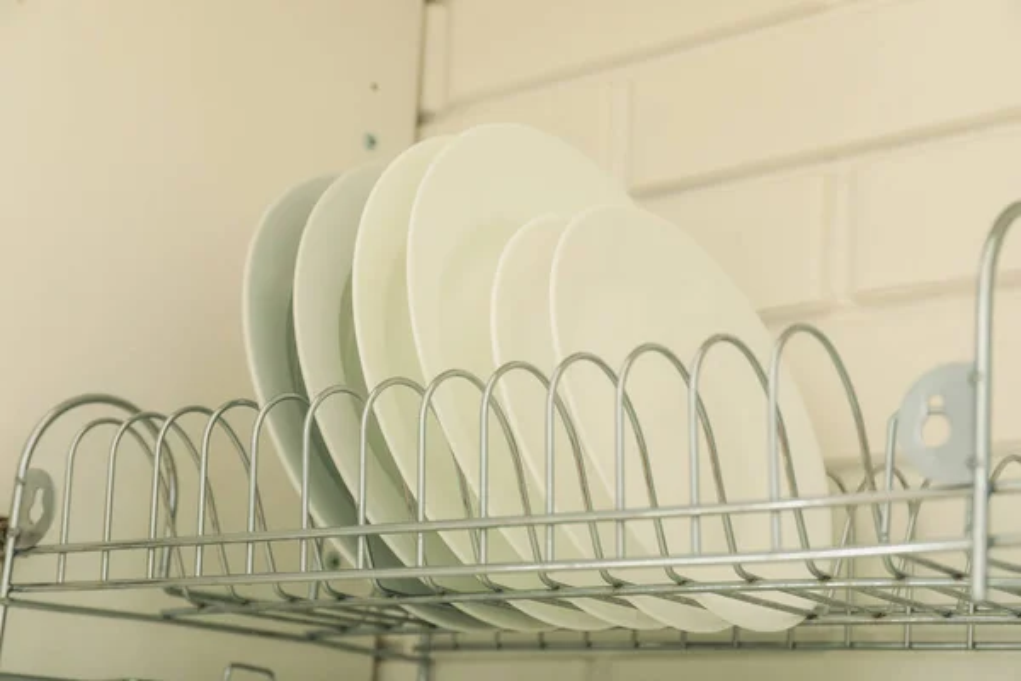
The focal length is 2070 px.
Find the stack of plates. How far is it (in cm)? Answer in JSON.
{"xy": [489, 309], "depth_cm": 105.3}
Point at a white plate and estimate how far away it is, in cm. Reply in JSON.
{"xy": [402, 400], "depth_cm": 103.2}
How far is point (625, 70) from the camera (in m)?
1.30
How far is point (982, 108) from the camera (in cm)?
112.7
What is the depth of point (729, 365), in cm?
107.6
